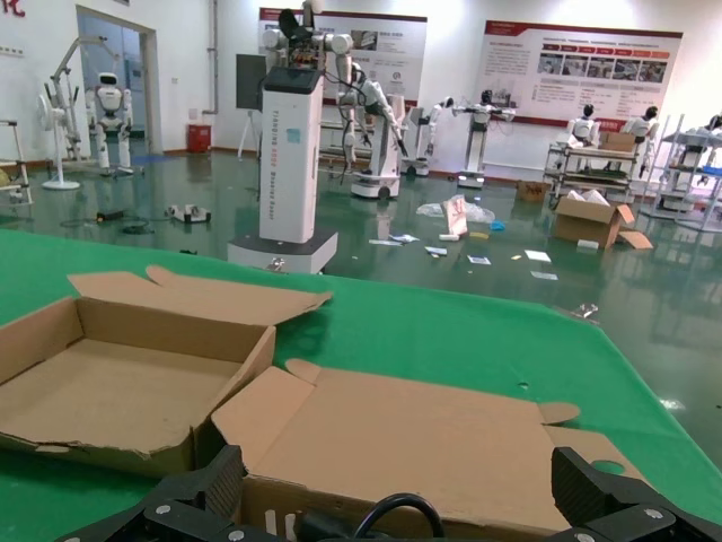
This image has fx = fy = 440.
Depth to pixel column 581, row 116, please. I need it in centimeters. Its depth is about 639 cm.
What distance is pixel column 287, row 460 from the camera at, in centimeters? It's 31 cm away.
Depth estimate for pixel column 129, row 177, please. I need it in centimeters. About 553 cm.
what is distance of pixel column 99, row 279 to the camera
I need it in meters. Around 0.59 m.
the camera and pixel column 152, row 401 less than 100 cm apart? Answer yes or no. yes
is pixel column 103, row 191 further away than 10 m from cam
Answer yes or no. no
